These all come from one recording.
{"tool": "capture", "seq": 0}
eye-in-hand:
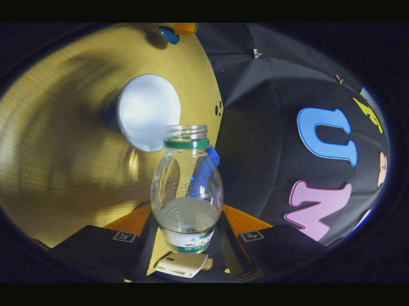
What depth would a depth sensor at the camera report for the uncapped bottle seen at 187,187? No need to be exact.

95 millimetres

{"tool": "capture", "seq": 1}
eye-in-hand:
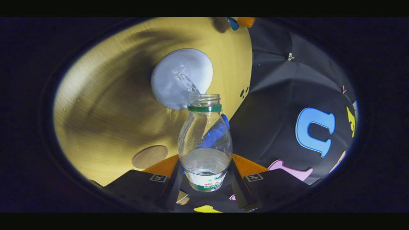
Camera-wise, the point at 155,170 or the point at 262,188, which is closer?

The point at 262,188

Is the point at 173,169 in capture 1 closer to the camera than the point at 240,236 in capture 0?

No

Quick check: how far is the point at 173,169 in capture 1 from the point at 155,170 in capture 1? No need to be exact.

19 millimetres

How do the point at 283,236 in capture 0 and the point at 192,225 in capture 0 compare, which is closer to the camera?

The point at 283,236 in capture 0

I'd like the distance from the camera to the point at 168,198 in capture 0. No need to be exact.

95 millimetres

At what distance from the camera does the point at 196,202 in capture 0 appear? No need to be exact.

97 millimetres

